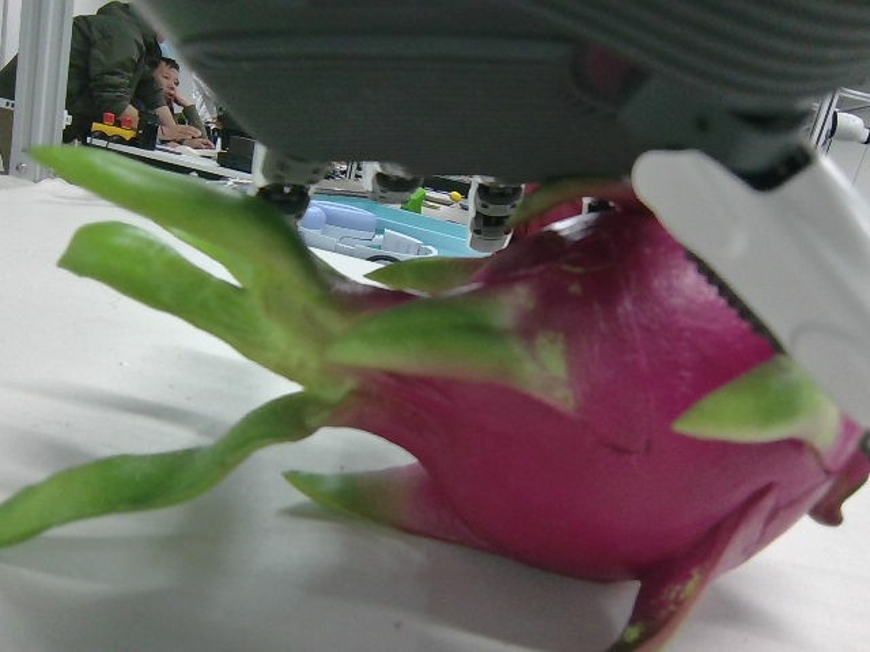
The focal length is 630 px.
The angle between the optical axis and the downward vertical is 76°.
